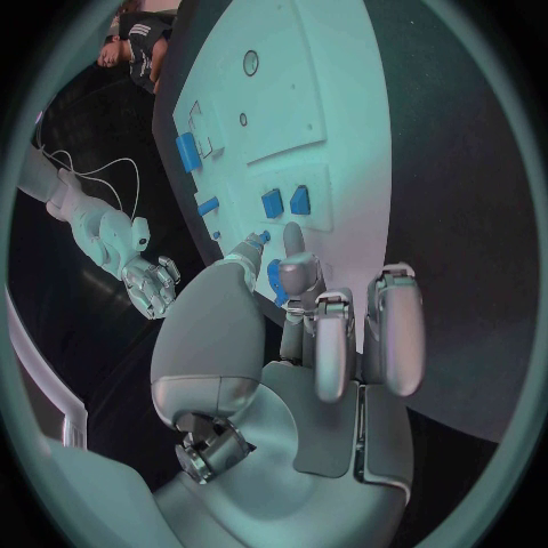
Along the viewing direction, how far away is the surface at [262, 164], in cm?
~16.4 cm
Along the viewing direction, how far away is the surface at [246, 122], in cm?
~13.8 cm
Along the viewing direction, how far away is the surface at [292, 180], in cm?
~14.0 cm
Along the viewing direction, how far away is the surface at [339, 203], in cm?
~12.7 cm
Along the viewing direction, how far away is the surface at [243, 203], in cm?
~22.5 cm
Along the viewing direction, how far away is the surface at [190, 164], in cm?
~23.7 cm
